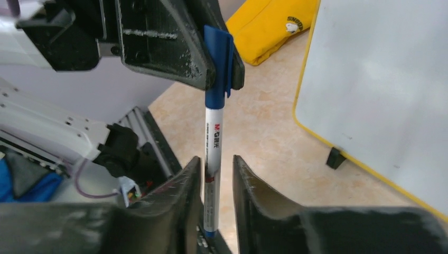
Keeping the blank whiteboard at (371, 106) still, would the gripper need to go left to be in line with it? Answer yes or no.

no

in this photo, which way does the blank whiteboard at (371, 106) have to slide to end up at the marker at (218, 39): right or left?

left

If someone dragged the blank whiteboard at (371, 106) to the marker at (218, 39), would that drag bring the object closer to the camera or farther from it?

closer

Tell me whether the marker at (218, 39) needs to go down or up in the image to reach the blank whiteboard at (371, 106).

down

